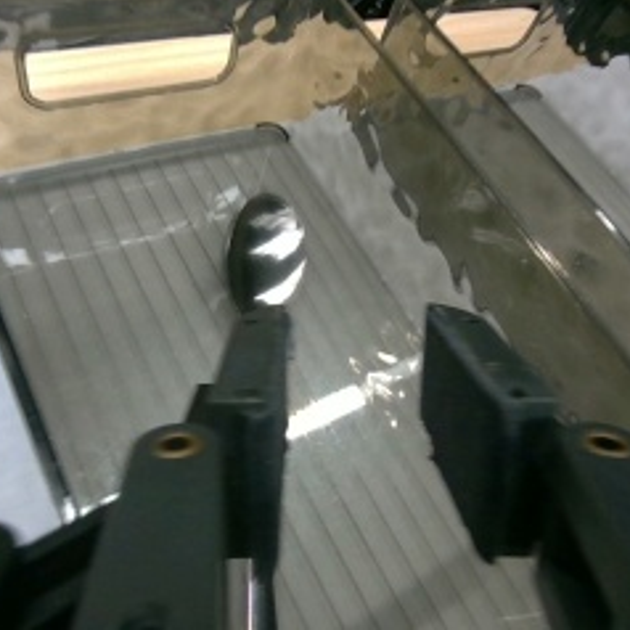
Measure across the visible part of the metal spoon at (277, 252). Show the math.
True span: about 3.0 cm
Edge pixels: (228, 252), (305, 252)
Span in the image = 305 - 228 = 77 px
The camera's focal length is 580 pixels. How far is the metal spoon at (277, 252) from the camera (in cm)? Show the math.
Distance from the camera = focal length * true span / span in the image = 580 * 3.0 / 77 = 22.6 cm
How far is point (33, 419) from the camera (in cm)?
11.5
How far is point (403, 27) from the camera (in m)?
0.244
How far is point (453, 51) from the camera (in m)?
0.226
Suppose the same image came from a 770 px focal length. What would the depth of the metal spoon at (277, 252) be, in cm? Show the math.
Distance from the camera = focal length * true span / span in the image = 770 * 3.0 / 77 = 30.0 cm
